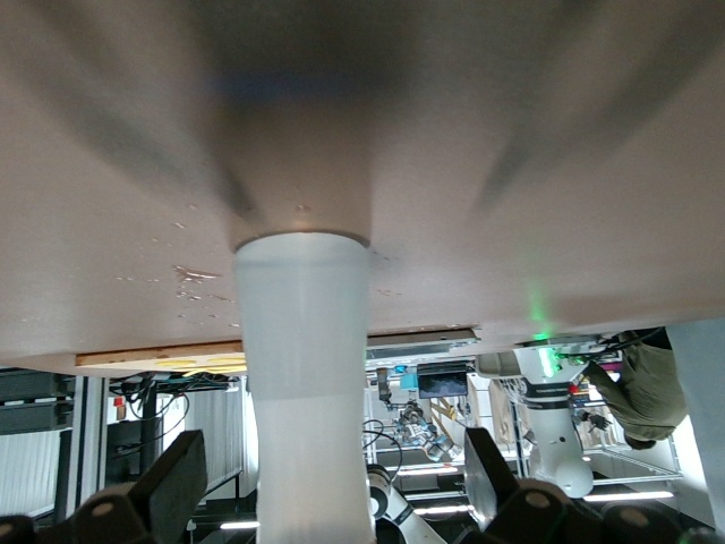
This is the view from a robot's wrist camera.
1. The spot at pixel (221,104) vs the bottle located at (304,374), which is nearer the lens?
The spot at pixel (221,104) sits closer.
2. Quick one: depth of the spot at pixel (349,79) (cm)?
10 centimetres, roughly.
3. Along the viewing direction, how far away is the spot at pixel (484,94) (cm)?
11 centimetres from the camera.
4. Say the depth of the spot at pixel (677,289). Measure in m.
Estimated at 0.49 metres.
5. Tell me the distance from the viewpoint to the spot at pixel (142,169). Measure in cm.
Somewhere near 14 centimetres.
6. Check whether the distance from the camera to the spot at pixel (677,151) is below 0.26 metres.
Yes.
